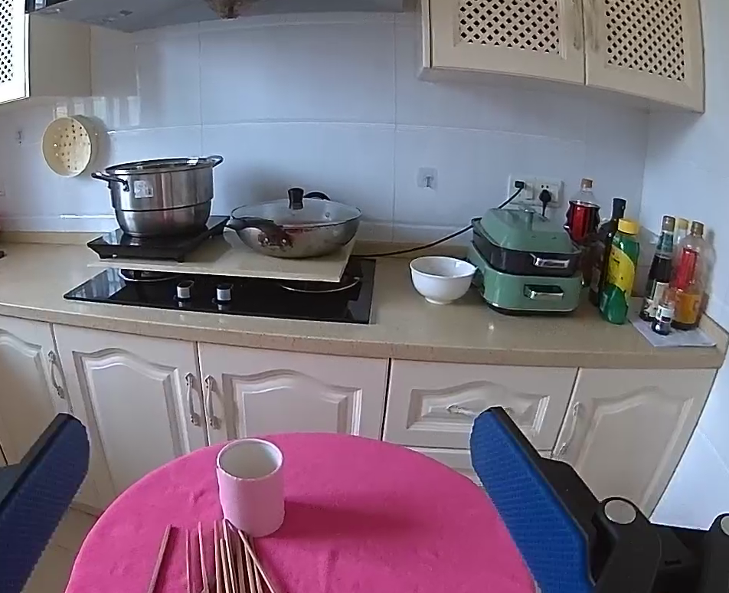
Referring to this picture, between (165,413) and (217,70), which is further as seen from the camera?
(217,70)

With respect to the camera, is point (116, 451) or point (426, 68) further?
point (116, 451)

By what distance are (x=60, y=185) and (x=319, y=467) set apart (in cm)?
144.1

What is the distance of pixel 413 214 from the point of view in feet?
4.588

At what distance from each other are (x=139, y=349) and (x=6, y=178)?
45.60 inches

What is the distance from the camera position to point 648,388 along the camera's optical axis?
0.919 metres

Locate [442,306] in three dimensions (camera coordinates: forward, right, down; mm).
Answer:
(1086, 183, 24)

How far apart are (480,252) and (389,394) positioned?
42.5 centimetres

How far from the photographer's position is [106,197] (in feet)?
4.722

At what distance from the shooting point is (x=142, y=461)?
3.638 feet

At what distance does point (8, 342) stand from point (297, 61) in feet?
3.793

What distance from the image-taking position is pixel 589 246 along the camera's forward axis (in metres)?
1.149

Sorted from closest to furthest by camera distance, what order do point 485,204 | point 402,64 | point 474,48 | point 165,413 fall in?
point 474,48 → point 165,413 → point 402,64 → point 485,204

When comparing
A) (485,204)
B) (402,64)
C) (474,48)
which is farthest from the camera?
(485,204)

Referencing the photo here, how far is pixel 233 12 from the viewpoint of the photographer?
1.027 metres

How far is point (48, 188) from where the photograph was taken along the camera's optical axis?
1.435 metres

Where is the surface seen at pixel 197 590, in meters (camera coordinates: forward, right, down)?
(0.446, -0.177, 0.346)

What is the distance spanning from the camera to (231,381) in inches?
38.50

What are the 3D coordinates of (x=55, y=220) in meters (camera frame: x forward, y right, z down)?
(1.481, -1.148, -0.286)

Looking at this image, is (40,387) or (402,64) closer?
(40,387)

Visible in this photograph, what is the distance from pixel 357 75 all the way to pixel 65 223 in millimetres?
1179

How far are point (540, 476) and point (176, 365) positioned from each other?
0.999 metres

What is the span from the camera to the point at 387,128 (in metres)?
1.312
